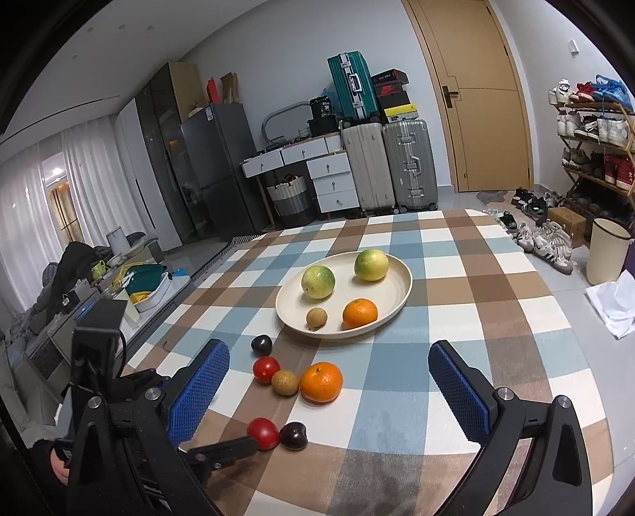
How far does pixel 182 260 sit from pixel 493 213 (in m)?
3.171

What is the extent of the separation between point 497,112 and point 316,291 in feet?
8.435

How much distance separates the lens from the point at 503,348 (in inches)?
8.08

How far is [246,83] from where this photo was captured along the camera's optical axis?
195.6cm

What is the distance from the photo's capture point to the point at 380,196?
1891mm

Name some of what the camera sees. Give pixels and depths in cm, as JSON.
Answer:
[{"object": "orange", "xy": [320, 382], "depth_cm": 20.7}]

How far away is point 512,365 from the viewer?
18.4cm

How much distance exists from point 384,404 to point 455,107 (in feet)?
8.204

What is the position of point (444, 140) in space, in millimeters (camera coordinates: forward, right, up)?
(1878, 1098, 1288)

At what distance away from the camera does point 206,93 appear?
208.5cm

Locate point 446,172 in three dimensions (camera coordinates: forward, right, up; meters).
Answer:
(2.052, 1.150, 1.014)

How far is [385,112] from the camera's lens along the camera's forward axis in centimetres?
158.7

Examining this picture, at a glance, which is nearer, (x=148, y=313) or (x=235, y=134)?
(x=148, y=313)

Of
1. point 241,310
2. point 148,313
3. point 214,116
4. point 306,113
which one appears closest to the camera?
point 241,310

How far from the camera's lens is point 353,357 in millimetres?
261

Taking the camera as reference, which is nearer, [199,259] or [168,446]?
[168,446]

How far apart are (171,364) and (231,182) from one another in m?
2.211

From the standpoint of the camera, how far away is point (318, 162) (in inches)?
73.47
